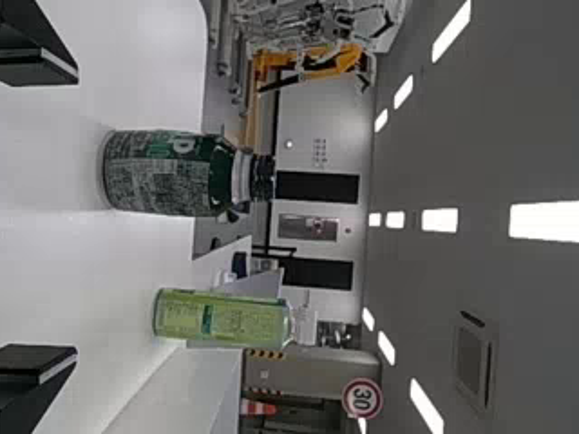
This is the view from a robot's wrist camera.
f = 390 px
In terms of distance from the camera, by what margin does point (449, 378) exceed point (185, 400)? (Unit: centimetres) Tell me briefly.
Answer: Estimated 413 cm.
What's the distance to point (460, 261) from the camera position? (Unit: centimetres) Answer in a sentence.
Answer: It's about 452 cm away.
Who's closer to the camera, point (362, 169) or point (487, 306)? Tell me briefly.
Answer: Should be point (487, 306).
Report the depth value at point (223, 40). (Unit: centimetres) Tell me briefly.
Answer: Somewhere near 384 cm.
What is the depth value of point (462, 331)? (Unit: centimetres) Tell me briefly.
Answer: Approximately 428 cm.
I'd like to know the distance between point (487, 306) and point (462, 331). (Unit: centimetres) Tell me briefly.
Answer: About 63 cm apart.
